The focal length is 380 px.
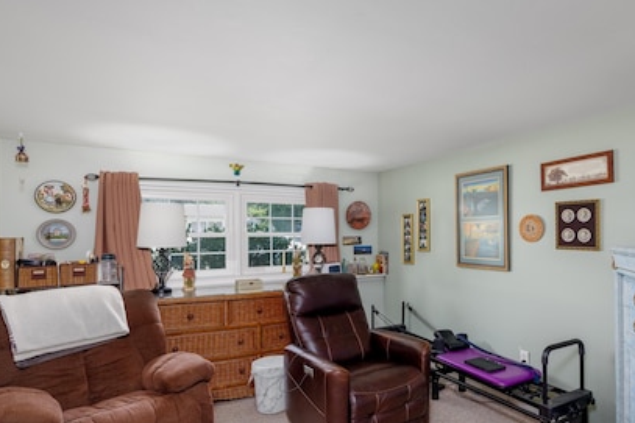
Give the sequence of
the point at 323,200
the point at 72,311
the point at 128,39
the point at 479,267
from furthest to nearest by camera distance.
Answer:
1. the point at 323,200
2. the point at 479,267
3. the point at 72,311
4. the point at 128,39

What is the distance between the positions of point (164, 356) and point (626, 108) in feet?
11.2

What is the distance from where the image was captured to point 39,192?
145 inches

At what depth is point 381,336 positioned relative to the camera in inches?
119

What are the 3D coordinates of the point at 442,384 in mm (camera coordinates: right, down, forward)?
(1182, 1615, 3303)

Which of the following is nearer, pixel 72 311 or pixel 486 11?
pixel 486 11

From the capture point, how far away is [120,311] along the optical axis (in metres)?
2.76

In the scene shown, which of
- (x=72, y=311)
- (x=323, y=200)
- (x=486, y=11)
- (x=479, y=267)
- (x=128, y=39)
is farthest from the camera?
(x=323, y=200)

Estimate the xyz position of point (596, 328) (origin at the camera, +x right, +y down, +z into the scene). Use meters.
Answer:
(1.94, 0.81, 2.30)

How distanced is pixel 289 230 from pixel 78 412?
8.64 feet

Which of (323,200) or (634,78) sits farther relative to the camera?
(323,200)

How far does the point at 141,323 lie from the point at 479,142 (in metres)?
3.02

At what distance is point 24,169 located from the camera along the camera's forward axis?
368 centimetres

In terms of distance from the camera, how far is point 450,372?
128 inches

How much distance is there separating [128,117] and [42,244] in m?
1.58

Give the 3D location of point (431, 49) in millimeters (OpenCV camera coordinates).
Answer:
(518, -710, 1648)

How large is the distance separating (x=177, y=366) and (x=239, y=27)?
1.92 m

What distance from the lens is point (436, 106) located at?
238cm

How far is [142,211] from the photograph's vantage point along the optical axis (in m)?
3.11

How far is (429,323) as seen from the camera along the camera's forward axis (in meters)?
3.96

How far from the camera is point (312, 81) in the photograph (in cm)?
209

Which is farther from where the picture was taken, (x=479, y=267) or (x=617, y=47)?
(x=479, y=267)

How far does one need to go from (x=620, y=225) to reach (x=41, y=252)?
4.55 metres
